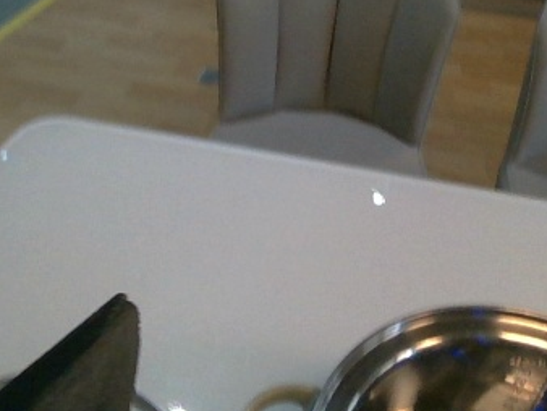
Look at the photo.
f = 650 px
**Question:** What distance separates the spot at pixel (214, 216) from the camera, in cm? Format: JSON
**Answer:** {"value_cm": 67.9}

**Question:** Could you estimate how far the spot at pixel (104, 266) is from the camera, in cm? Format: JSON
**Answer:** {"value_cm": 60.9}

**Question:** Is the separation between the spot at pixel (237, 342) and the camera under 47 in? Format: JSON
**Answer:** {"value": true}

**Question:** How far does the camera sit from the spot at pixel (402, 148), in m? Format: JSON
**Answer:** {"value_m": 1.354}

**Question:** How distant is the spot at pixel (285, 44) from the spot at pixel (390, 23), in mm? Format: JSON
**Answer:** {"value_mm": 226}

